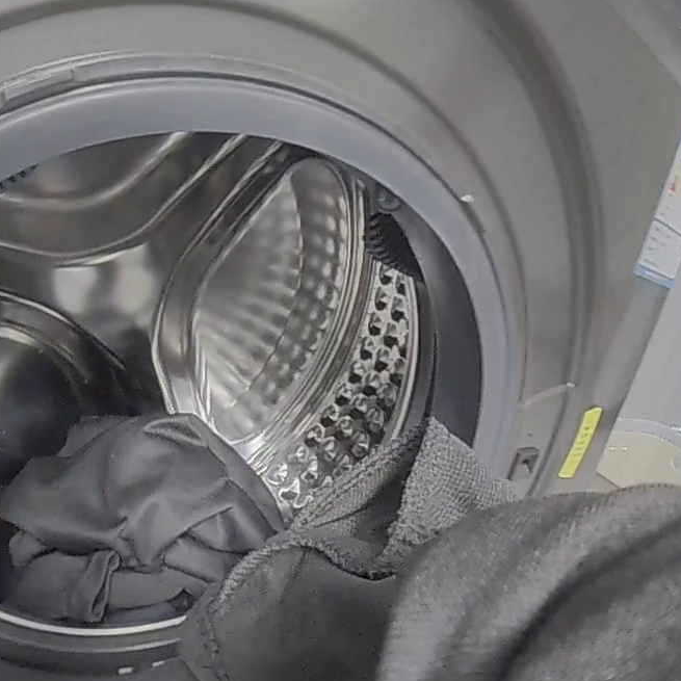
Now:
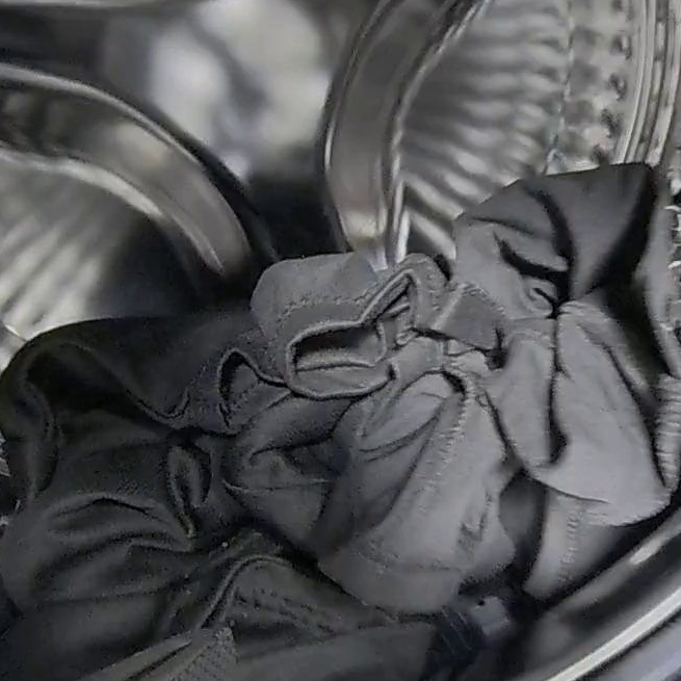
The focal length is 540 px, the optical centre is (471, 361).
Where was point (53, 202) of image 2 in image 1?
out of view
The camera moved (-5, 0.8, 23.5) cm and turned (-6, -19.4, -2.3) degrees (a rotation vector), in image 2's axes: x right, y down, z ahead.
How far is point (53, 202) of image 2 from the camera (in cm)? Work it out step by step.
Match in image 1: out of view, so can't triangulate
Depth ≈ 19.7 cm
